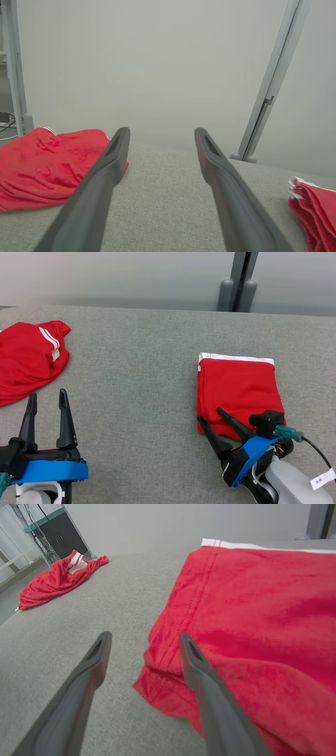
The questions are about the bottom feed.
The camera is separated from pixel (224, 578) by 0.140 meters.
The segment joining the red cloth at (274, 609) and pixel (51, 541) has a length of 2.031 meters.
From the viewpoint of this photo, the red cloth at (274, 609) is 0.109 meters away.
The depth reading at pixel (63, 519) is 1.580 meters.
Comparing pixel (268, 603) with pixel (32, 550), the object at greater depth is pixel (32, 550).
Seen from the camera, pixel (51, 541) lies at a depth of 1.510 meters.
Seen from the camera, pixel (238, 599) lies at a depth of 0.124 meters.
